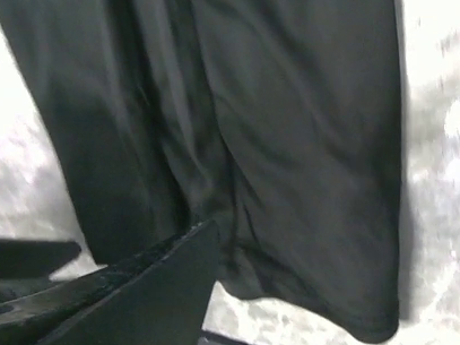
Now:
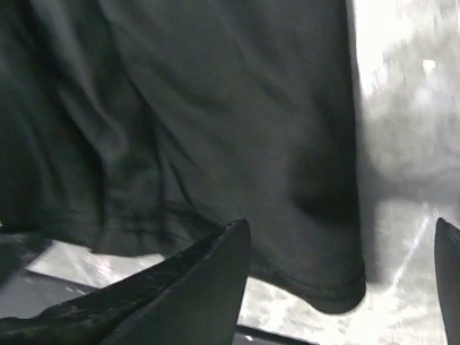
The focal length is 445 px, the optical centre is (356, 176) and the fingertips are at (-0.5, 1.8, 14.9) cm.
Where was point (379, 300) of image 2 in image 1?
[408, 336]
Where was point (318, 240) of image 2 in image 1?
[363, 277]
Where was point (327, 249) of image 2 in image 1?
[370, 285]
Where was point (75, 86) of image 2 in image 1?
[174, 140]
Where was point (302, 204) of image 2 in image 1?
[352, 245]
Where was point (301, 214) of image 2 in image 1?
[350, 254]
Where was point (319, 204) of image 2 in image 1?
[366, 246]
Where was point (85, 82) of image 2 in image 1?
[187, 137]
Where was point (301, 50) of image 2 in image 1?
[363, 124]
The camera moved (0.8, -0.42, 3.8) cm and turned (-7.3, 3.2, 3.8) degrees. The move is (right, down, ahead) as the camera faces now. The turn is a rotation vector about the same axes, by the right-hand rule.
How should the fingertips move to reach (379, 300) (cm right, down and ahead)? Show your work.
Match in image 1: (408, 336)
Lens distortion: small
Without the rotation = (408, 336) rotated by (7.3, -3.2, -3.8) degrees = (390, 271)
Shift in y = 271 - 300 = -29 px
Pixels from centre = 271 - 176 = 95 px
Depth = (focal length · move down - pixels from centre · move ahead) / shift = (445 · (-0.42) - 95 · 3.8) / (-29) = (-186.9 - 361) / (-29) = -547.9 / (-29) = 18.9 cm
Right of the camera = (x - centre x) · depth / focal length = (379 - 356) · 18.9 / 445 = 1.0 cm
Down from the camera = (y - centre y) · depth / focal length = (300 - 176) · 18.9 / 445 = 5.3 cm
Offset = (right, down, depth) - fingertips = (1.0, 5.3, 18.9) - (-0.5, 1.8, 14.9) = (1.5, 3.5, 4.0) cm
Would closing now pinch that exact spot? no
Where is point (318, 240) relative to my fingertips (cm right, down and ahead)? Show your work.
Match in image 1: (363, 277)
Lens distortion: small
Without the rotation = (363, 277) rotated by (7.3, -3.2, -3.8) degrees = (343, 219)
Shift in x = 343 - 318 = 25 px
Pixels from centre = 343 - 356 = -13 px
Depth = (focal length · move right - pixels from centre · move ahead) / shift = (445 · 0.8 - (-13) · 3.8) / 25 = (356 - (-49.4)) / 25 = 405.4 / 25 = 16.2 cm
Right of the camera = (x - centre x) · depth / focal length = (318 - 356) · 16.2 / 445 = -1.4 cm
Down from the camera = (y - centre y) · depth / focal length = (240 - 176) · 16.2 / 445 = 2.3 cm
Offset = (right, down, depth) - fingertips = (-1.4, 2.3, 16.2) - (-0.5, 1.8, 14.9) = (-0.9, 0.5, 1.3) cm
Would closing now pinch that exact spot? maybe
